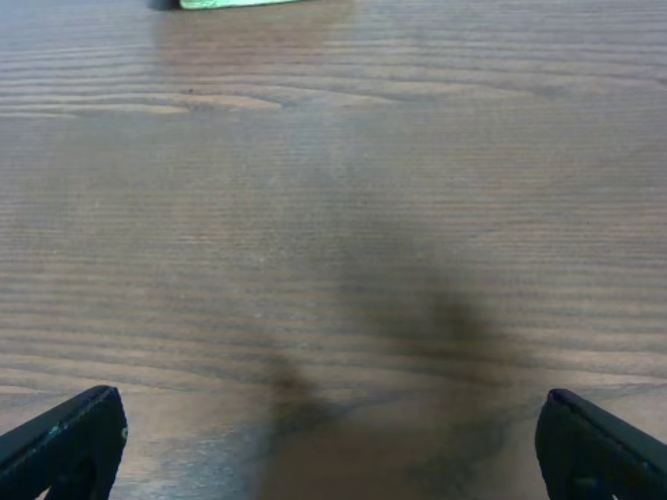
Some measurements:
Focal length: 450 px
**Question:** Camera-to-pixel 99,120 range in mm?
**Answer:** 288 millimeters

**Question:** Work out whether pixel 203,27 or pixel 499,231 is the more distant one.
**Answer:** Pixel 203,27

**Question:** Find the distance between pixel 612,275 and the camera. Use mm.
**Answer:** 212 millimeters

